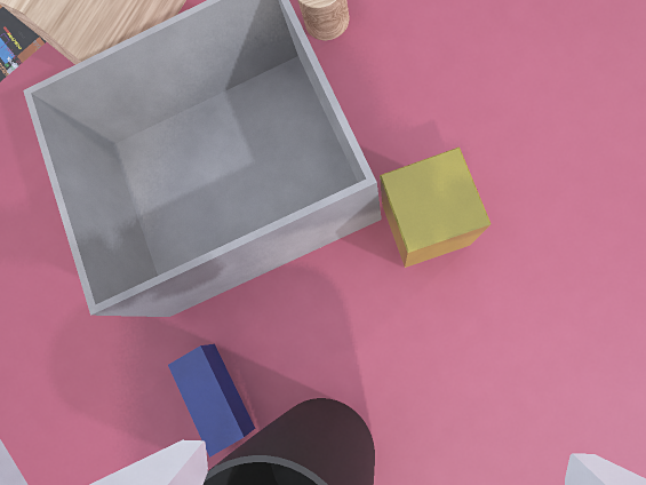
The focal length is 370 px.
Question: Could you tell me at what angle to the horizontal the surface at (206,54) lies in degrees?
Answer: 90°

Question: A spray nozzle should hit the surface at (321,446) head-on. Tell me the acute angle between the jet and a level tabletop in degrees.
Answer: 1°

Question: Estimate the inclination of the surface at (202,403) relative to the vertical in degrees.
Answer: 90°

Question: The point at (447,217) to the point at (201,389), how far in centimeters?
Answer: 23 cm

